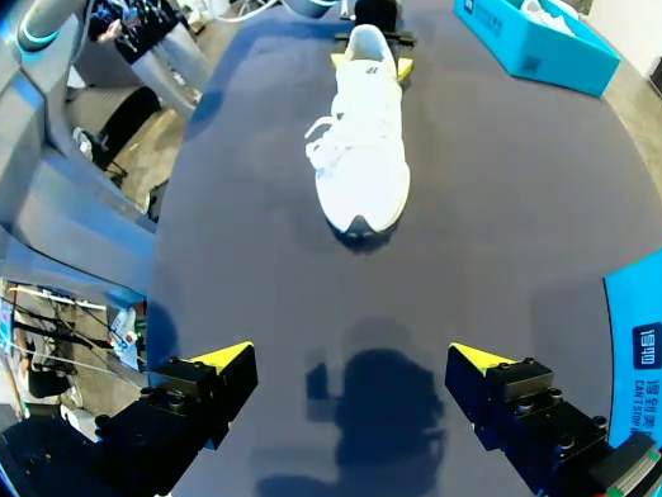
Q: Of pixel (x=291, y=293) and pixel (x=212, y=48), which has the smaller depth?
A: pixel (x=291, y=293)
Q: distance from camera to pixel (x=194, y=337) (millimeters)? No need to be exact. Just the number.
A: 292
Q: I'm wondering how far pixel (x=360, y=117) is from pixel (x=291, y=293). In millimeters, please. No need to be exact. Just the number.
A: 204
Q: which is nearer, pixel (x=410, y=228) or pixel (x=327, y=417)
A: pixel (x=327, y=417)
Q: Please verify whether the lens is less than 100 mm from pixel (x=360, y=117).
A: Nope.
